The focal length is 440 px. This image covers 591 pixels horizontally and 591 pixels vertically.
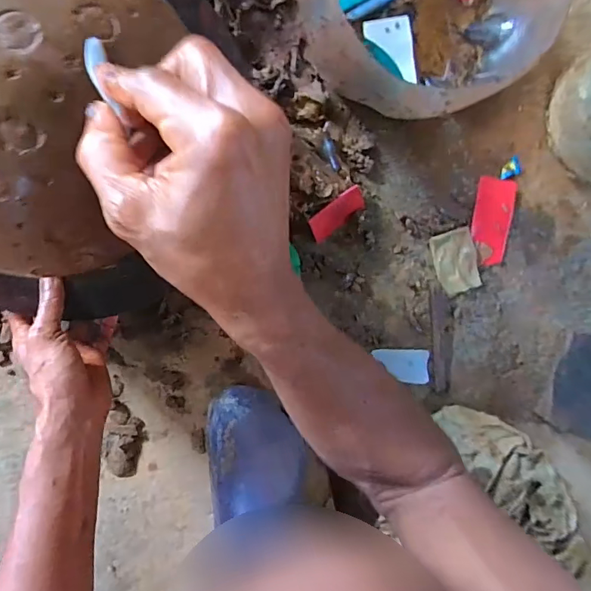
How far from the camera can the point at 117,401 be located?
0.501m

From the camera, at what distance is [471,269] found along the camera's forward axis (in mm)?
572

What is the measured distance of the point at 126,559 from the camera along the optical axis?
536 mm

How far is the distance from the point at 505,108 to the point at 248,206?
19.16 inches

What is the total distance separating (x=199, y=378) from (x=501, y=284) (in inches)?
15.17

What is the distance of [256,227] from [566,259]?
537 millimetres

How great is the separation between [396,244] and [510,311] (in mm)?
169

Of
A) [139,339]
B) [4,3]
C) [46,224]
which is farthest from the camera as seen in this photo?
[139,339]

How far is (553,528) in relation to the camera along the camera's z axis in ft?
1.830

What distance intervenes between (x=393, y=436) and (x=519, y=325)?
0.359 m

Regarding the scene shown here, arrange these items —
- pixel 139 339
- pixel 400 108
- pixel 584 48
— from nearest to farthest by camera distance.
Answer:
pixel 400 108
pixel 139 339
pixel 584 48

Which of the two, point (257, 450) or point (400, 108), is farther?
point (257, 450)

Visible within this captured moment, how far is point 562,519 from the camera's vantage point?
556 mm

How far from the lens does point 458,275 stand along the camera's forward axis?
568 millimetres

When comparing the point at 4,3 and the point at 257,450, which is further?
the point at 257,450

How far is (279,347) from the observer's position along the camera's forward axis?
0.237m

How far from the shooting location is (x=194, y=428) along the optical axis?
52.7 cm

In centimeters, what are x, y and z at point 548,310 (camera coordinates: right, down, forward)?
(30.7, 1.4, 61.0)

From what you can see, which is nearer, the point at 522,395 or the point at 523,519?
the point at 523,519

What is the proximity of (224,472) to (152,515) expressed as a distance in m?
0.125

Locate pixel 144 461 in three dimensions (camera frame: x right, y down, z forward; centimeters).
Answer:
(-18.2, 19.3, 52.1)

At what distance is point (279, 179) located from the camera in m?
0.201

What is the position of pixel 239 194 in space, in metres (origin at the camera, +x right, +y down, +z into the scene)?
(-0.025, -0.044, 0.183)
